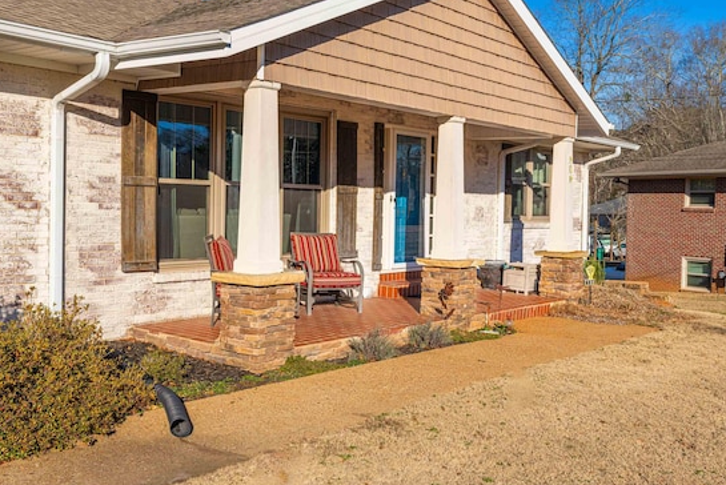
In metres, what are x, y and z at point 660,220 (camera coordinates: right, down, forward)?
(7.84, -0.58, 20.49)

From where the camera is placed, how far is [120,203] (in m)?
7.72

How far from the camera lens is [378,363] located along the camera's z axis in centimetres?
750

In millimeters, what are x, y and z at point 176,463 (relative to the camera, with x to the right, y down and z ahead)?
(-1085, 1283, 4555)

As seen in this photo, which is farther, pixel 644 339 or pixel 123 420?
pixel 644 339

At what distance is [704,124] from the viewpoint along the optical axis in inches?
1359

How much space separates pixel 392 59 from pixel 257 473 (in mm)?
5126

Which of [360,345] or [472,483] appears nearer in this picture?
[472,483]

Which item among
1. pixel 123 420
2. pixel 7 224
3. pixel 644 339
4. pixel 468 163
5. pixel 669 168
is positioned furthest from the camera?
pixel 669 168

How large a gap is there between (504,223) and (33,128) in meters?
8.42

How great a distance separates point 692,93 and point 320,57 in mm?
33295

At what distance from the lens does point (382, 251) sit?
11.1 meters

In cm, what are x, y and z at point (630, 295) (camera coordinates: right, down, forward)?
(437, 86, 1271)

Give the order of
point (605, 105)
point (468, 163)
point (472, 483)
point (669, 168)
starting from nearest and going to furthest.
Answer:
point (472, 483) < point (468, 163) < point (669, 168) < point (605, 105)

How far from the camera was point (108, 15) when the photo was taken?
7725mm

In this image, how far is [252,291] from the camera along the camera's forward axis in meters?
6.70

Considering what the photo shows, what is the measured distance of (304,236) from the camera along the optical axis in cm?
930

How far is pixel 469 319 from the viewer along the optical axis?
31.2 ft

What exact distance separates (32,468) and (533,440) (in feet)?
10.2

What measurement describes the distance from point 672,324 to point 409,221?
13.2ft

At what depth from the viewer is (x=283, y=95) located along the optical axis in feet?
29.9

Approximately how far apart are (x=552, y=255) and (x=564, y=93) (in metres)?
2.38

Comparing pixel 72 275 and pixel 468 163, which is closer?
pixel 72 275
